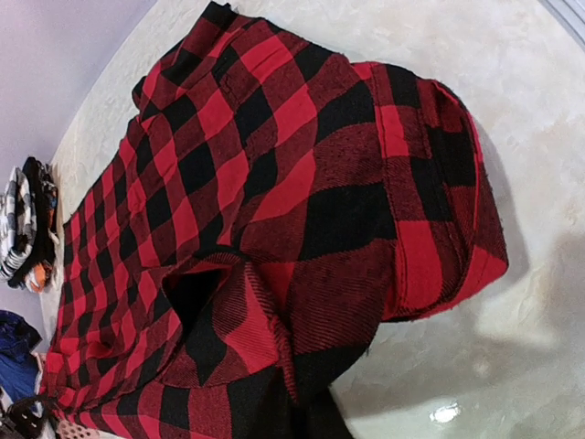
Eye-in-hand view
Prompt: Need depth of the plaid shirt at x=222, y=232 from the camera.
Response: ~25.9cm

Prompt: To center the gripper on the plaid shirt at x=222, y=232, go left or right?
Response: Left

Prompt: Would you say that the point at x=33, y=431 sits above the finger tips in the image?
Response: No

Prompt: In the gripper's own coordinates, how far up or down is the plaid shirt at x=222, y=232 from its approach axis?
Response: Down 3.2cm

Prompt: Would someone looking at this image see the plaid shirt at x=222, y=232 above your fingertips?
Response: Yes

